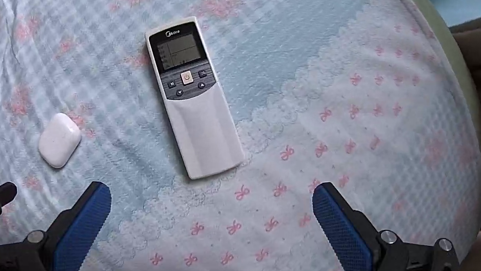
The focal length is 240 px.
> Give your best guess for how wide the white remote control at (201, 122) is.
5.6 centimeters
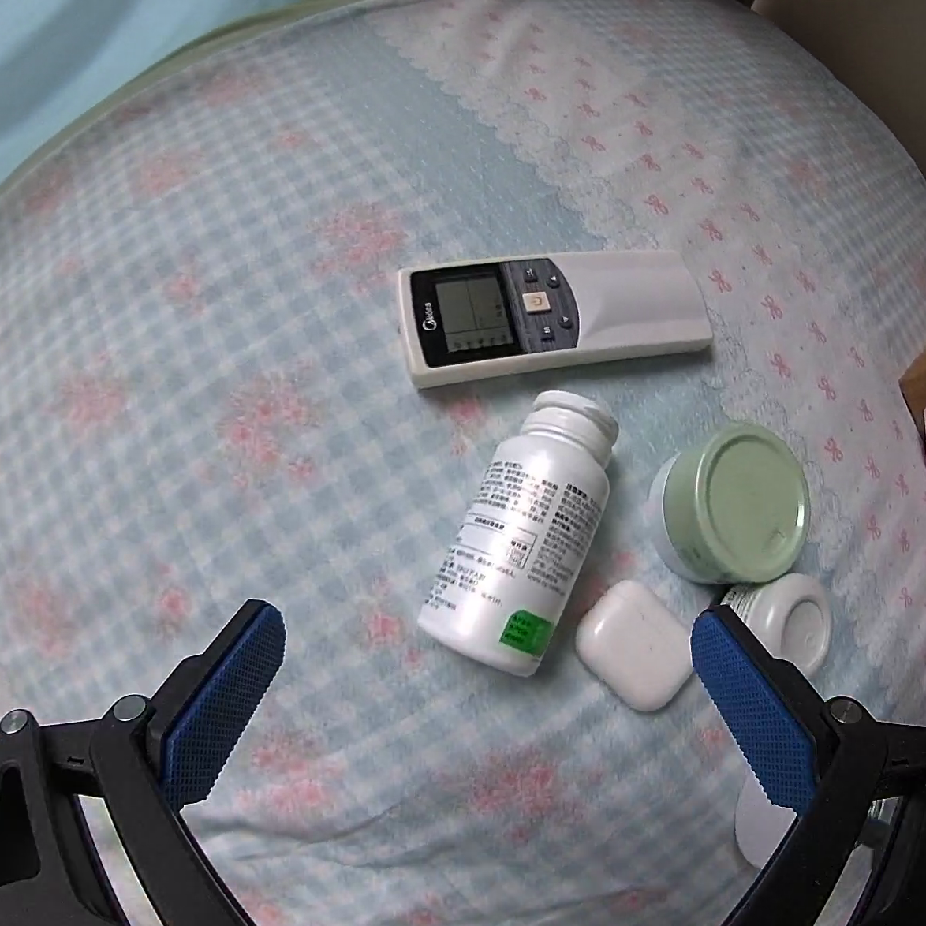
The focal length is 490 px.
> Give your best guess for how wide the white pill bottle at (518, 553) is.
4.6 centimeters
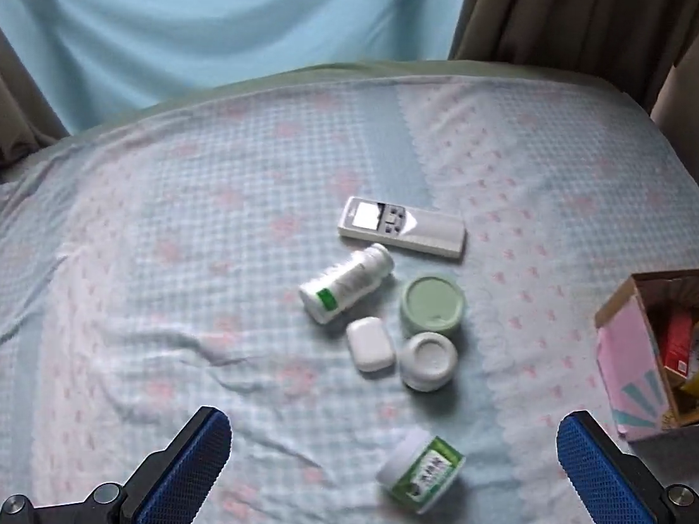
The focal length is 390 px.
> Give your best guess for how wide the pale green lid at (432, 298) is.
6.8 centimeters
